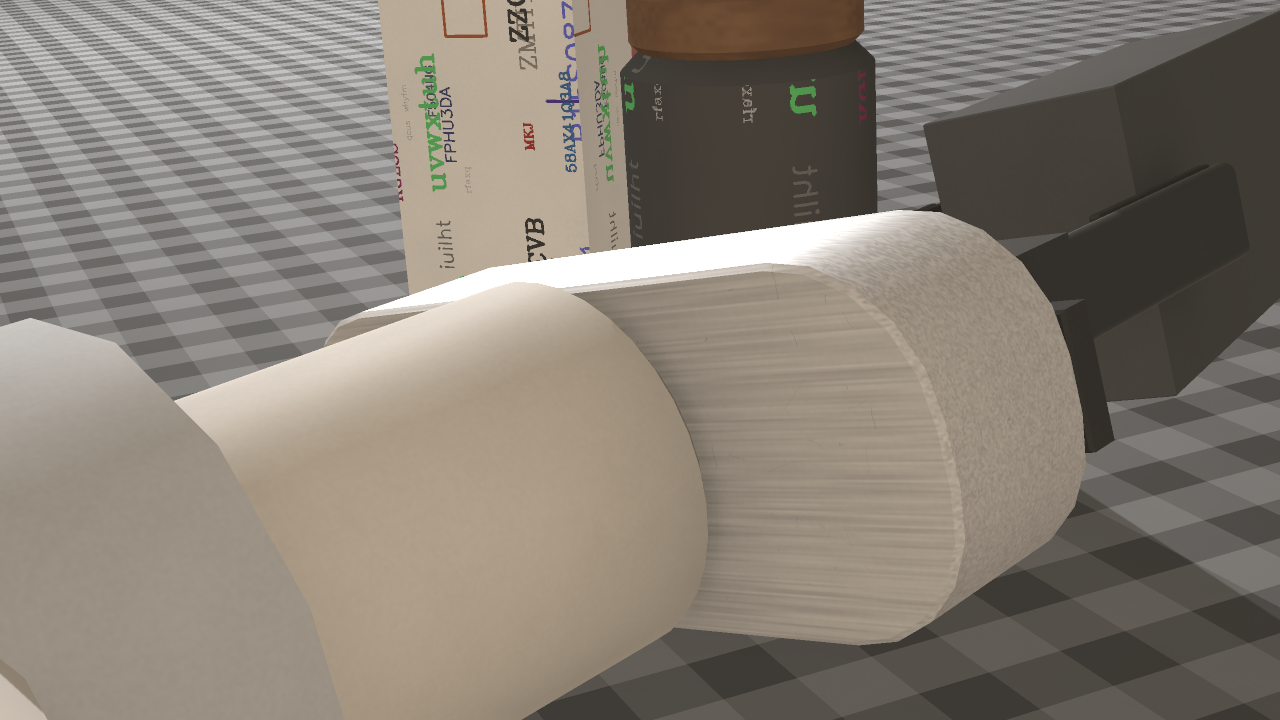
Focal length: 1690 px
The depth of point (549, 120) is 0.460 m.
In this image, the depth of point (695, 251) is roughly 0.240 m.
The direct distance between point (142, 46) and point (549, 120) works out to 1.153 m.
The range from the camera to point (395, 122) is 0.479 m.
